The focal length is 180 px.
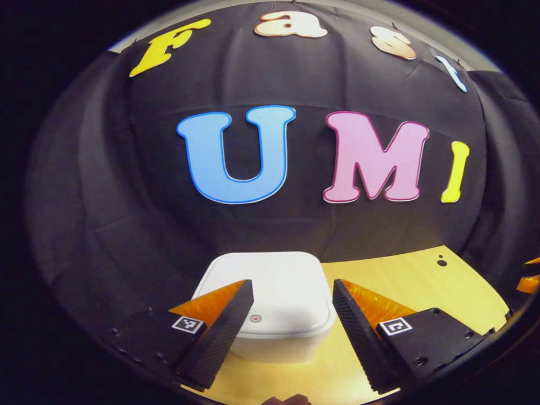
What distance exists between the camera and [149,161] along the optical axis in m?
0.502

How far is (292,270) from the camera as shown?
0.297 meters

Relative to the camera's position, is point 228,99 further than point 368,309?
Yes

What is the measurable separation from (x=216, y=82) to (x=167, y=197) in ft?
1.467

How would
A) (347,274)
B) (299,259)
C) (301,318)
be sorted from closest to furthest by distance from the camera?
1. (301,318)
2. (299,259)
3. (347,274)

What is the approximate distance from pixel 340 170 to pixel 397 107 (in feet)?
1.032

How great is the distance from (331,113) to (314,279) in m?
0.463

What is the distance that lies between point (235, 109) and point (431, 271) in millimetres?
985

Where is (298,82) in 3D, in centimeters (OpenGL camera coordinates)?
(6.5, 38.2, -39.4)

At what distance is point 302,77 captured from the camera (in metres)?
0.387

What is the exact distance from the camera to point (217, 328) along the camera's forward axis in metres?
0.071

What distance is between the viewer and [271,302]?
0.227 m

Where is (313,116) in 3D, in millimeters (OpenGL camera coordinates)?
(112, 270, -435)

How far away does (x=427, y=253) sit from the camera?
0.581 metres

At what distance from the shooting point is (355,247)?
2.071 ft

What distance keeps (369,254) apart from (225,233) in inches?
23.08

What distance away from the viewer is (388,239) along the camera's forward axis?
0.597 m

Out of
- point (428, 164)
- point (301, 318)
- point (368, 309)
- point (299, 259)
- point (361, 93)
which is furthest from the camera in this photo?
point (428, 164)

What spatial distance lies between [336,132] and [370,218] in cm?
35.2

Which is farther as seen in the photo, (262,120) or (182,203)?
(182,203)

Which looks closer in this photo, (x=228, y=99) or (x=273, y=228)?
(x=228, y=99)

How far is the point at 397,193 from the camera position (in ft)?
1.619

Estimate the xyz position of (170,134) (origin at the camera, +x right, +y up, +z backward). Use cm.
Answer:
(-31.6, 24.0, -46.5)
